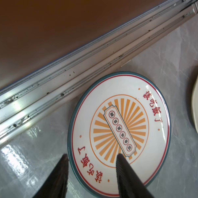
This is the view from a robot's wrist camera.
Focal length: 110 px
Input: How far forward along the tool axis does the orange sunburst plate at column 120, row 130 sit relative to the gripper's fingertips? Reply in plain English.
Output: It's 9.4cm.
Input: How far does the camera sit from the aluminium rail at column 6, row 103? Reply in plain English.
Output: Looks like 16.5cm.
Input: sideways move needed to align with the aluminium rail at column 6, row 103? Reply in plain English.
Output: It comes to 12.6cm to the left.
Input: Left of the end effector or right of it, where's the orange sunburst plate at column 120, row 130? Reply in plain English.
Output: Hmm, right.
